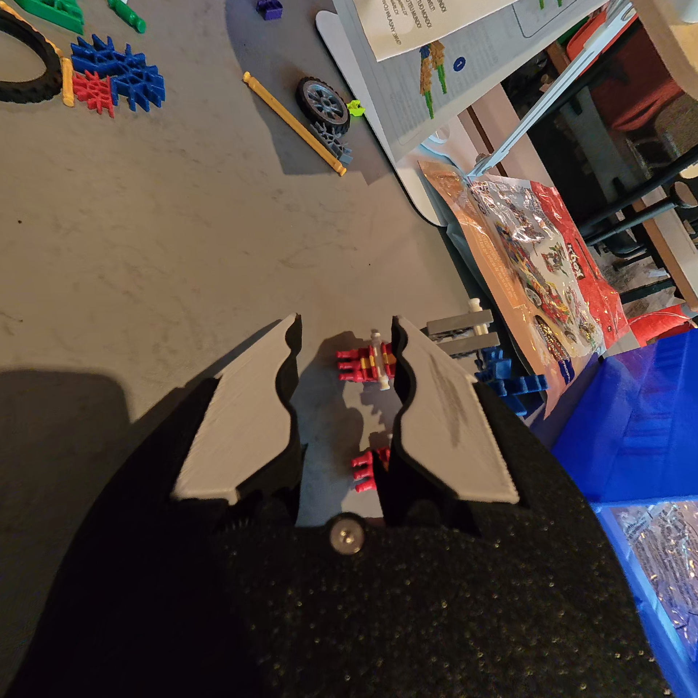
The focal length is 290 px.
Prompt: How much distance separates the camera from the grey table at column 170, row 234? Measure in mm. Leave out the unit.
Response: 144

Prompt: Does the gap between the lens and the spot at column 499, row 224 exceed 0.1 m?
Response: yes

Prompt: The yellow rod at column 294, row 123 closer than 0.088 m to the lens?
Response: no

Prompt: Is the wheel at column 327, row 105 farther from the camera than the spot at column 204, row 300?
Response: yes

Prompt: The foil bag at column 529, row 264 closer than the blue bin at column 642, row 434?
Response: no

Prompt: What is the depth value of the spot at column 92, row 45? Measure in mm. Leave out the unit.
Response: 151

